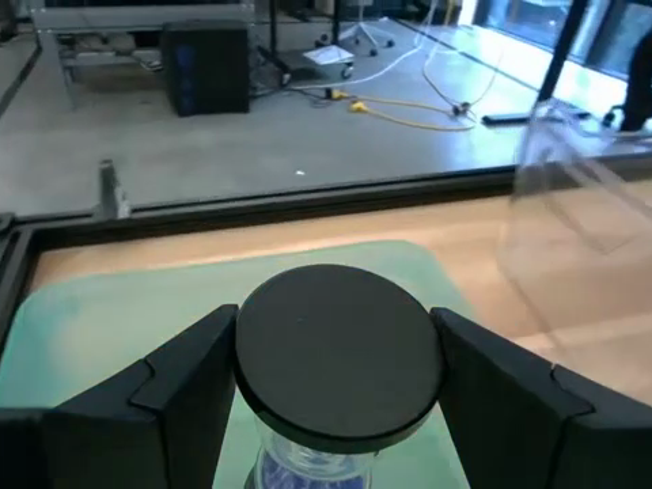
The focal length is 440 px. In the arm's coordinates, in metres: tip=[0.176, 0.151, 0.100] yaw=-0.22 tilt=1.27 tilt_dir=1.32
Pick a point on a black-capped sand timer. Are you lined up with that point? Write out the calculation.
Black-capped sand timer: at (337, 356)
Where the gripper would land if it went straight down: (331, 325)
Error right in the image: about -0.001 m
Error up in the image: about -0.016 m
Image right, in the arm's axes = (cos(yaw), sin(yaw)) = (cos(-0.22), sin(-0.22)) = (0.976, -0.218)
Image up, in the arm's axes = (-sin(yaw), cos(yaw)) = (0.218, 0.976)
Move = error right * image right + error up * image up = -0.001 * (0.976, -0.218) + (-0.016) * (0.218, 0.976) = (-0.004, -0.015) m
New position = tip + move = (0.176, 0.151) + (-0.004, -0.015) = (0.172, 0.136) m
Length of the move = sqrt((-0.004)^2 + (-0.015)^2) = 0.016 m
Lined up (within 0.02 m)? 0.016 < 0.02, so yes
